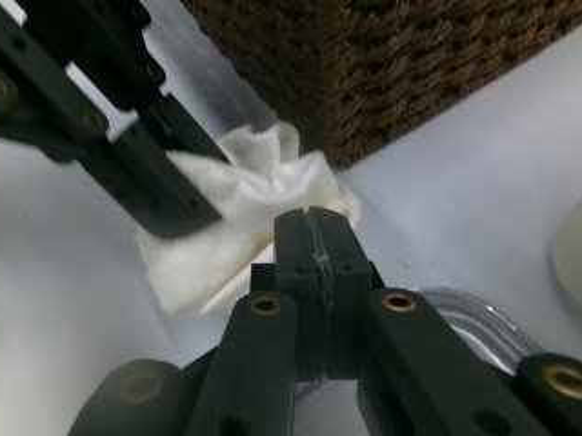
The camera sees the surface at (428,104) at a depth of 188mm.
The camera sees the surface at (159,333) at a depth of 155mm.
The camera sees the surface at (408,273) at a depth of 159mm.
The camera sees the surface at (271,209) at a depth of 114mm.
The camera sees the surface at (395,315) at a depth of 65mm.
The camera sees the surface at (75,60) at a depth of 127mm.
